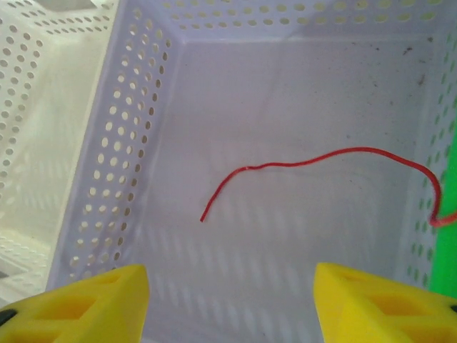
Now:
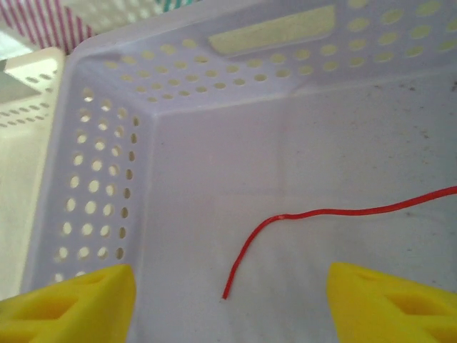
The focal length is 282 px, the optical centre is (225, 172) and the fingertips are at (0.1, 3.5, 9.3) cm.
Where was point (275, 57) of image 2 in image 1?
[280, 6]
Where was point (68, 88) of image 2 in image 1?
[123, 9]
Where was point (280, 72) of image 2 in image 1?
[283, 19]
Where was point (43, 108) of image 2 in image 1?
[95, 21]
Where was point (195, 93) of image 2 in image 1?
[217, 27]
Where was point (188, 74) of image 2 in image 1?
[214, 10]
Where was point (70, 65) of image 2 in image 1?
out of view
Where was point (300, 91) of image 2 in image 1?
[296, 38]
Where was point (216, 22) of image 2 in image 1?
out of view
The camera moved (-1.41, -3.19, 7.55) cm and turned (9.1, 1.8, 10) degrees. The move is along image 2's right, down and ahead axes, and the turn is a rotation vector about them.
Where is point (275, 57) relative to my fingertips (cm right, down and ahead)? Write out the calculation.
Same point in image 1: (280, 6)
Lens distortion: small
With the camera's turn undone = (280, 6) rotated by (-9.1, -1.8, -10) degrees = (244, 56)
Parallax in x = 244 − 275 = -31 px
Pixels from centre = 244 − 225 = 19 px
Depth = (focal length × move right − pixels from centre × move ahead) ÷ parallax = (282 × (-1.41) − 19 × 7.55) ÷ (-31) = (-397.62 − 143.45) ÷ (-31) = -541.07 ÷ (-31) = 17.5 cm
Right of the camera = (x − centre x) × depth ÷ focal length = (275 − 225) × 17.5 ÷ 282 = 3.1 cm
Down from the camera = (y − centre y) × depth ÷ focal length = (57 − 172) × 17.5 ÷ 282 = -7.1 cm
From the fingertips = (right, down, depth) − fingertips = (3.1, -7.1, 17.5) − (0.1, 3.5, 9.3) = (3.0, -10.6, 8.2) cm
Between the fingers? no
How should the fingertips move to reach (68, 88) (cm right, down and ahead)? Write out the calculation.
Same point in image 1: (123, 9)
Lens distortion: small
With the camera's turn undone = (123, 9) rotated by (-9.1, -1.8, -10) degrees = (99, 81)
Parallax in x = 99 − 68 = 31 px
Pixels from centre = 99 − 225 = -126 px
Depth = (focal length × move right − pixels from centre × move ahead) ÷ parallax = (282 × (-1.41) − (-126) × 7.55) ÷ 31 = (-397.62 − (-951.3)) ÷ 31 = 553.68 ÷ 31 = 17.9 cm
Right of the camera = (x − centre x) × depth ÷ focal length = (68 − 225) × 17.9 ÷ 282 = -10.0 cm
Down from the camera = (y − centre y) × depth ÷ focal length = (88 − 172) × 17.9 ÷ 282 = -5.3 cm
From the fingertips = (right, down, depth) − fingertips = (-10.0, -5.3, 17.9) − (0.1, 3.5, 9.3) = (-10.1, -8.8, 8.6) cm
Between the fingers? no
